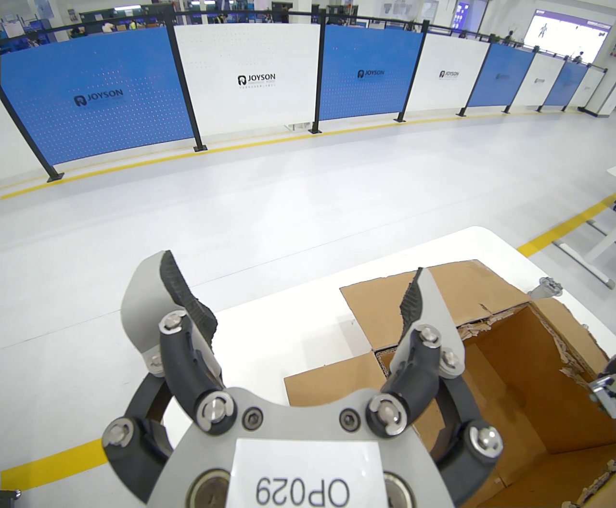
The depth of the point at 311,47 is 2253 mm.
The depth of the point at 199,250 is 1500 mm.
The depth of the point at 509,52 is 3072 mm.
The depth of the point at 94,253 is 1459 mm.
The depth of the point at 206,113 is 2279 mm.
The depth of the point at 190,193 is 1930 mm.
